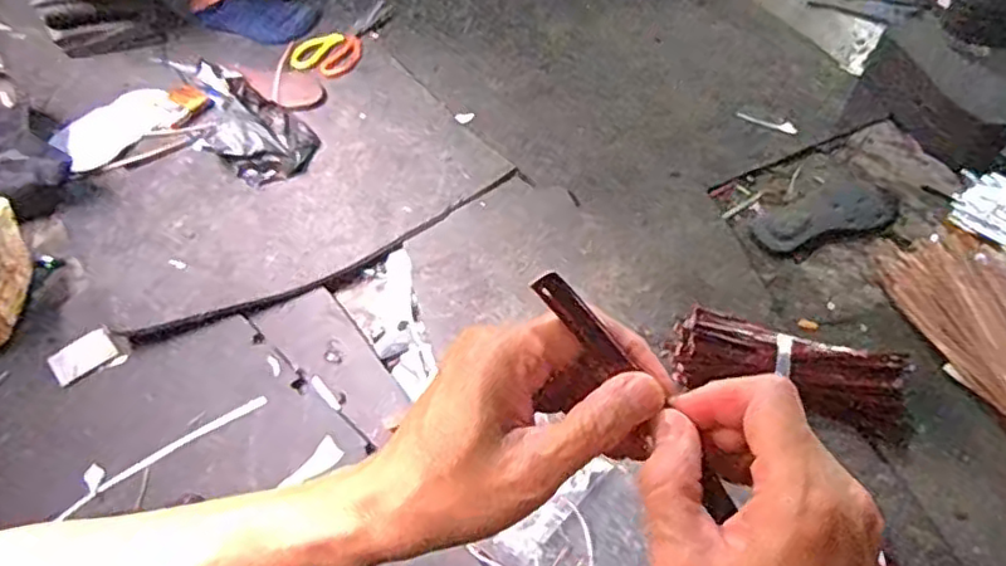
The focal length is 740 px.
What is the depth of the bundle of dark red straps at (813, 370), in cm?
85.5
